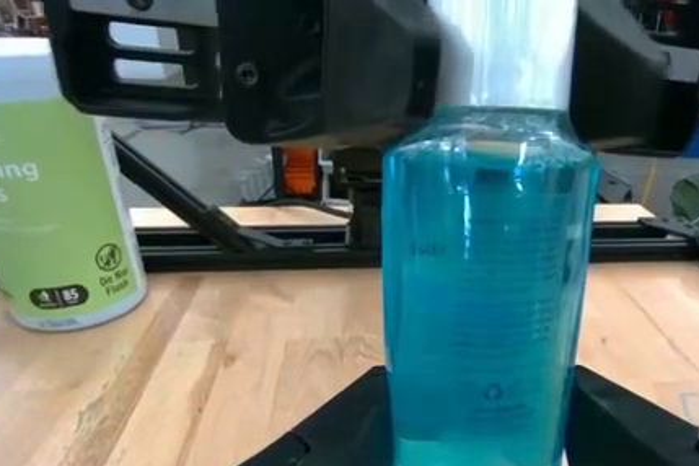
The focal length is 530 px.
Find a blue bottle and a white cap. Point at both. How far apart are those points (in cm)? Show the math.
Blue bottle: at (489, 176), depth ≈ 7.7 cm
White cap: at (507, 56), depth ≈ 7.9 cm
Offset across the image ≈ 1.9 cm
Depth offset = 7.9 - 7.7 = 0.2 cm
Total distance = sqrt(offset across the image^2 + depth offset^2) = sqrt(1.9^2 + 0.2^2) = 1.9 cm
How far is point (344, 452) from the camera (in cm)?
6.8
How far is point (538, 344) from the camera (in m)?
0.086
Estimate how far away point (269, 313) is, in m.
0.473
